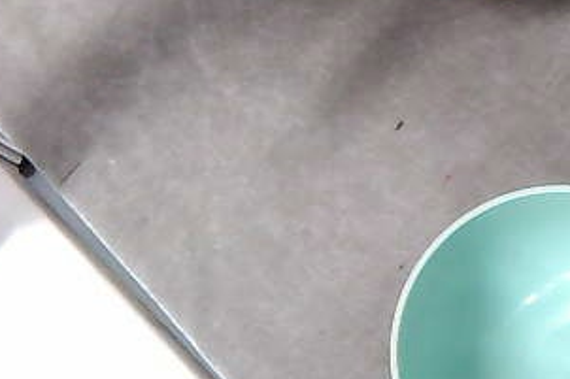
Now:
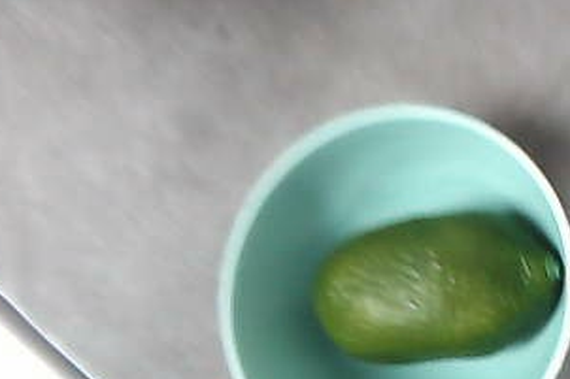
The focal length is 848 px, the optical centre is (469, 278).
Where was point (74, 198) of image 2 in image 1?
[253, 250]
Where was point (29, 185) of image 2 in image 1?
[215, 236]
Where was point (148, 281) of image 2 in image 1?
[308, 325]
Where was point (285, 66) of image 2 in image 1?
[449, 154]
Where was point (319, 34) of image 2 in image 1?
[481, 130]
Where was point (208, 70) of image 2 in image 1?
[382, 153]
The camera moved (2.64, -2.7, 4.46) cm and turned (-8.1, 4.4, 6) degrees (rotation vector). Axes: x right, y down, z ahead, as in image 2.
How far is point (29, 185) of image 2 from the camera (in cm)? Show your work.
In image 1: (215, 236)
Lens distortion: small
Corrected for the turn = (215, 236) rotated by (8.1, -4.4, -6) degrees = (128, 143)
Shift in x = 128 - 29 = 99 px
Pixels from centre = 128 - 469 = -341 px
Depth = (focal length × move right - pixels from centre × move ahead) / shift = (848 × 2.64 - (-341) × 4.46) / 99 = (2238.72 - (-1520.86)) / 99 = 3759.58 / 99 = 38.0 cm
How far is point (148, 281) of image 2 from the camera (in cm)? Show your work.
In image 1: (308, 325)
Lens distortion: small
Corrected for the turn = (308, 325) rotated by (8.1, -4.4, -6) degrees = (239, 225)
Shift in x = 239 - 148 = 91 px
Pixels from centre = 239 - 469 = -230 px
Depth = (focal length × move right - pixels from centre × move ahead) / shift = (848 × 2.64 - (-230) × 4.46) / 91 = (2238.72 - (-1025.8)) / 91 = 3264.52 / 91 = 35.9 cm
